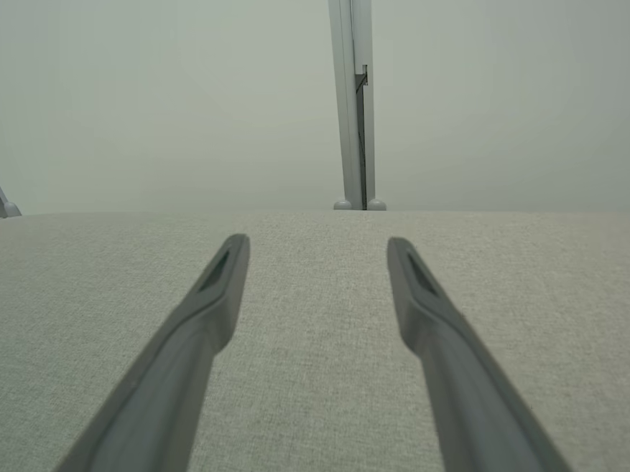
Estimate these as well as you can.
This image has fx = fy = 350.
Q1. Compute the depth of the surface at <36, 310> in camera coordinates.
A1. 31.3 cm

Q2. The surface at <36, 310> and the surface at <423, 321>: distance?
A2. 36.4 cm

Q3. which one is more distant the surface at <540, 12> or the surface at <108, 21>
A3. the surface at <108, 21>

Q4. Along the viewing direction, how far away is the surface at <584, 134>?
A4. 55.8 cm

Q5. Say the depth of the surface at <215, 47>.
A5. 62.8 cm

